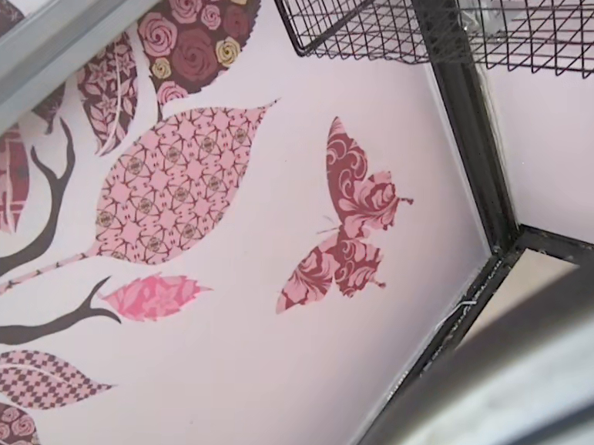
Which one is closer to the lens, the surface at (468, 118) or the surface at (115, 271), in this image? The surface at (115, 271).
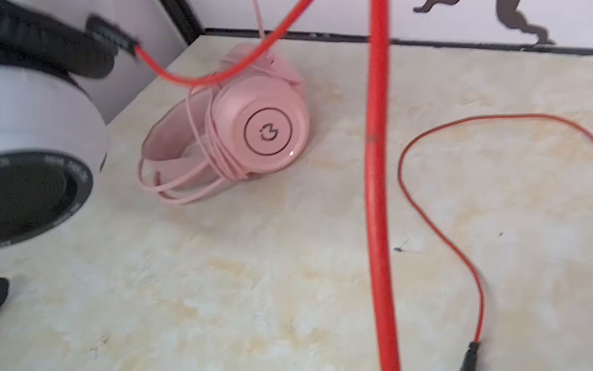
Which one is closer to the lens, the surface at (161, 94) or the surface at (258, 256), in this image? The surface at (258, 256).
